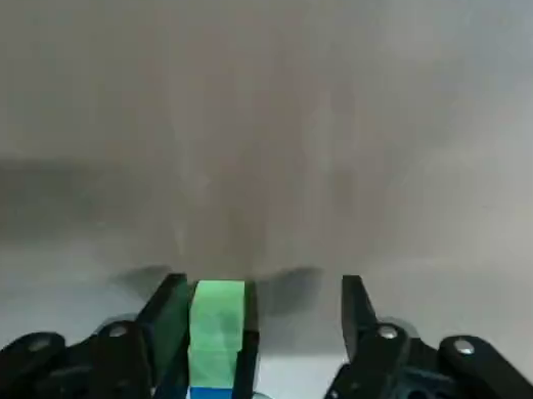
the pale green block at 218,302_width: 19 millimeters
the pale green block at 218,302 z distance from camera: 147 millimeters
